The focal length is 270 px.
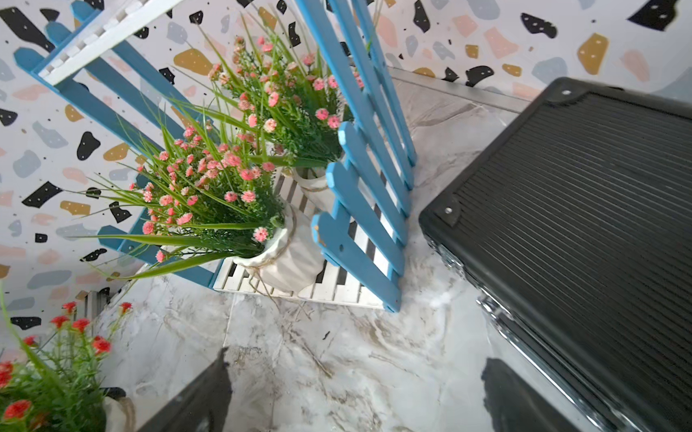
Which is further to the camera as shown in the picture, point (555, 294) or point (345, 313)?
point (345, 313)

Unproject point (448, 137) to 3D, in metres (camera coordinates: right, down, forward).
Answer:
(0.142, -0.101, 0.371)

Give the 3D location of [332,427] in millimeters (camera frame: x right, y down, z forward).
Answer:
(-12, 192, 264)

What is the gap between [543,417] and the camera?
0.065m

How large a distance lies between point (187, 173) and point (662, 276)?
0.383 m

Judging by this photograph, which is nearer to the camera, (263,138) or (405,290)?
(263,138)

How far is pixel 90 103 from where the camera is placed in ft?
1.007

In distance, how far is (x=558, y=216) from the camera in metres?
0.206

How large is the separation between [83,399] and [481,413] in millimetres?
300

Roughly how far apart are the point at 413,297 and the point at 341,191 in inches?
6.08

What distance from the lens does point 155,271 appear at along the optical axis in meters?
0.248

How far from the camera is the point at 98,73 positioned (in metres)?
0.310

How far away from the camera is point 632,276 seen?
16.9 cm

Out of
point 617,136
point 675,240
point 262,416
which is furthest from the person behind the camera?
point 262,416

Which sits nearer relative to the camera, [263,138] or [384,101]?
[263,138]

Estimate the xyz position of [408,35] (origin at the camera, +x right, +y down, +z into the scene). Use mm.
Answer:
(104, -277, 447)

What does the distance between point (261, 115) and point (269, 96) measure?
2.3 centimetres

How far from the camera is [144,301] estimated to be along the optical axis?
509mm

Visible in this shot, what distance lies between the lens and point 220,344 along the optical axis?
1.250 ft

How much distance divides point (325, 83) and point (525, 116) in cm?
19.6

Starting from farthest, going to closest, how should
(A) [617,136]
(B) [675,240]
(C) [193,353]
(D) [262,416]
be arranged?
(C) [193,353] → (D) [262,416] → (A) [617,136] → (B) [675,240]

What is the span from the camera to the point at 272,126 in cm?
21.7

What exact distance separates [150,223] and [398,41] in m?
0.453
